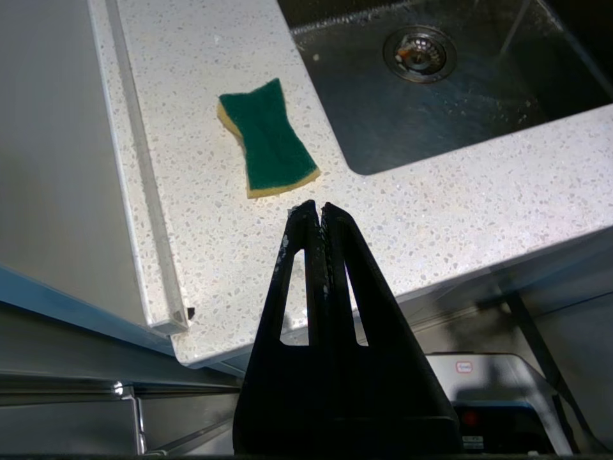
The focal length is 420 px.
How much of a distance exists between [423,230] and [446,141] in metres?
0.306

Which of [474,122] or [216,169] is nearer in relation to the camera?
[216,169]

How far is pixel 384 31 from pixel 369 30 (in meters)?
0.023

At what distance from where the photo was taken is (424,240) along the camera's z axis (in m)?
0.298

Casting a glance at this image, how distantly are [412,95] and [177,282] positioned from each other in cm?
46.0

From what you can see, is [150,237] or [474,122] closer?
[150,237]

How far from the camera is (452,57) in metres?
0.632

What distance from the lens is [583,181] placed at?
0.316 meters

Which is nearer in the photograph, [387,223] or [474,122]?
[387,223]

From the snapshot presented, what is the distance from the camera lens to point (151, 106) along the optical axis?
338mm

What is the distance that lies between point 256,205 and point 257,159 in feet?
0.120

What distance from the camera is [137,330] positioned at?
234 millimetres

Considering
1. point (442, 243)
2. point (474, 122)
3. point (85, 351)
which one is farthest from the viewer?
point (474, 122)

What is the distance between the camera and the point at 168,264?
0.910 feet

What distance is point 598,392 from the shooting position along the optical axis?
0.814 m

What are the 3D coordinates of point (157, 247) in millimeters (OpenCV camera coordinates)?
(-97, 11, 266)

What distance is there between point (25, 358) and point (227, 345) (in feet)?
0.395

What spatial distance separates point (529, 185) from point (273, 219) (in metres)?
0.190

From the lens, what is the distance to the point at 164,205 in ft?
1.000

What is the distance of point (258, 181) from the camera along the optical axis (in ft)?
1.016

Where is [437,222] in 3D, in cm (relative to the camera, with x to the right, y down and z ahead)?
(9.4, -0.6, 30.3)

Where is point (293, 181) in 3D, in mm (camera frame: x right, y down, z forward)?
(-10, -36, 312)

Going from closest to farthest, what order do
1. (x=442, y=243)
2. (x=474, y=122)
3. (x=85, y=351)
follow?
(x=85, y=351), (x=442, y=243), (x=474, y=122)
